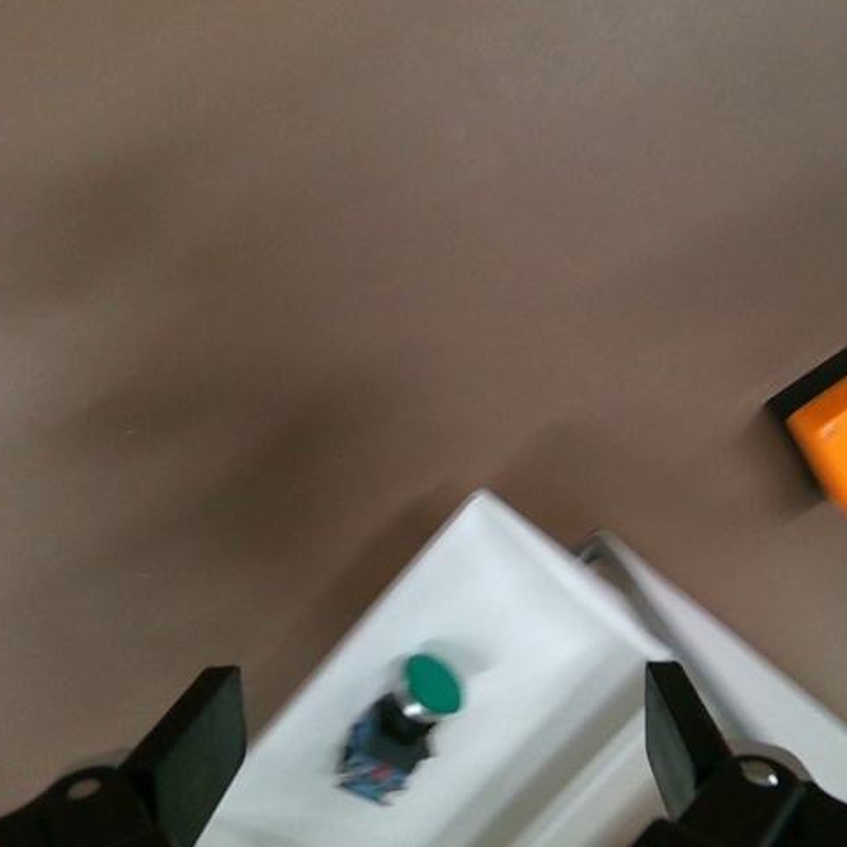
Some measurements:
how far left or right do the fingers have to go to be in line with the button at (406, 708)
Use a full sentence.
Taken left-right from the claw, the button at (406, 708) is located 0.031 m to the left.
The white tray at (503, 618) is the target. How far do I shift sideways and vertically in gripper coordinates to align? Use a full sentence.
In the tool frame, pointing the fingers straight at the white tray at (503, 618) calls for a shift of 0.021 m to the right and 0.080 m down.
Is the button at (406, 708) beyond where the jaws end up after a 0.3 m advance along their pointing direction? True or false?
False.
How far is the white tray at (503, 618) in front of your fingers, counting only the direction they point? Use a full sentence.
Moving straight along its axis, the tool tip reaches the level of the white tray at (503, 618) after 0.228 m.
